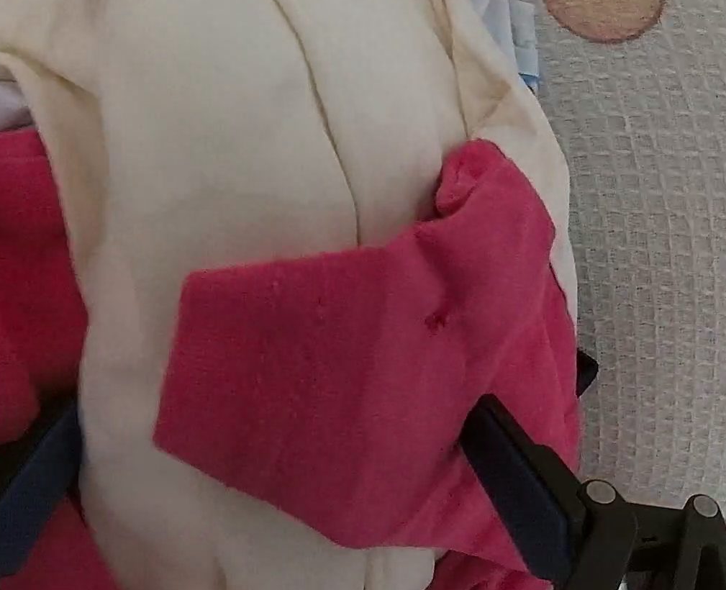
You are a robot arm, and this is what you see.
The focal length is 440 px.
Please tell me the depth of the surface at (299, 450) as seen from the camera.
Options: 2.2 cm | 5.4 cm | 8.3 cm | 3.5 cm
8.3 cm
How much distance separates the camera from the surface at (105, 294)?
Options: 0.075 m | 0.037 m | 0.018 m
0.075 m
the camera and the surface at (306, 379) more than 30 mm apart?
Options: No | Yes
Yes
